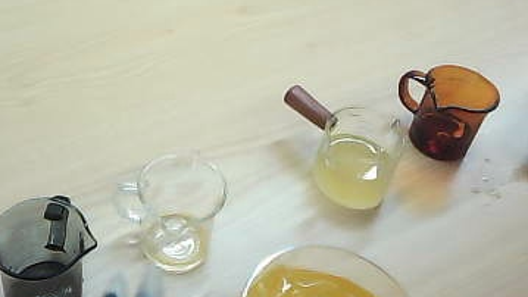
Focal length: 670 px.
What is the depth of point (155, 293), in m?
0.453
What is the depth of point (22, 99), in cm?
58.7
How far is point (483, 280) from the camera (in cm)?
48.3
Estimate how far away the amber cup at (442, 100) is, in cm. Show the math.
Actual size ≈ 7.9 cm
Endpoints: (413, 144), (465, 67)
Apparent size = √((465 − 413)² + (144 − 67)²) = 93 px
Distance from the camera = focal length × actual size ÷ apparent size = 670 × 7.9 ÷ 93 = 56.9 cm
